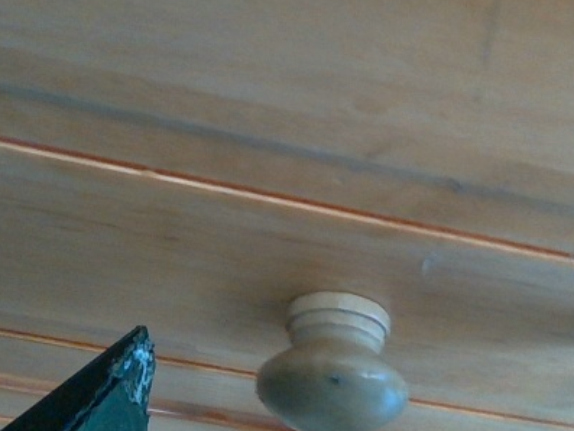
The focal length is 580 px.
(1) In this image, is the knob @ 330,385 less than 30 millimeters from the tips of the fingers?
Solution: Yes
